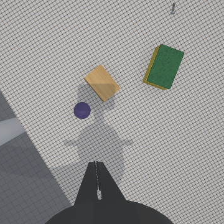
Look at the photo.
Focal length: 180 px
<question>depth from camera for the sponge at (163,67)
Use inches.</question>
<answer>17.7 in.</answer>
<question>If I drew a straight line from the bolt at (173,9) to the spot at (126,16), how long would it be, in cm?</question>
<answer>11.4 cm.</answer>
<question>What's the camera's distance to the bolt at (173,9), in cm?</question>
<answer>47.6 cm.</answer>
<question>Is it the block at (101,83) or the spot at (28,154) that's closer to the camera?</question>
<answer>The block at (101,83).</answer>
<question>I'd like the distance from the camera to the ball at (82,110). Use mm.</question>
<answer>420 mm.</answer>
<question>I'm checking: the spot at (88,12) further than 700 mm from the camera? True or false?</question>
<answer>False.</answer>
